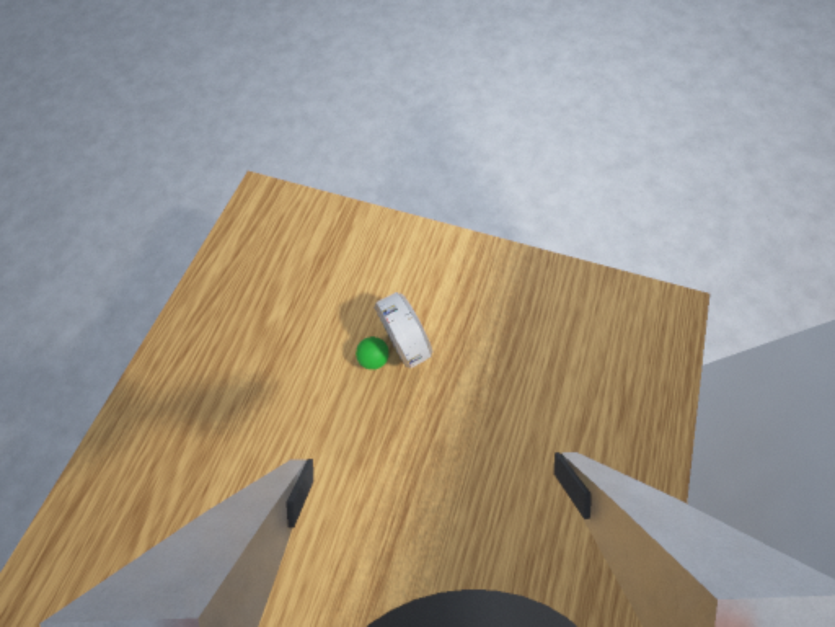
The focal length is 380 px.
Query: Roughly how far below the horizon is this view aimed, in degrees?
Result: 69
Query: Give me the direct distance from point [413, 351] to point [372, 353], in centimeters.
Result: 6
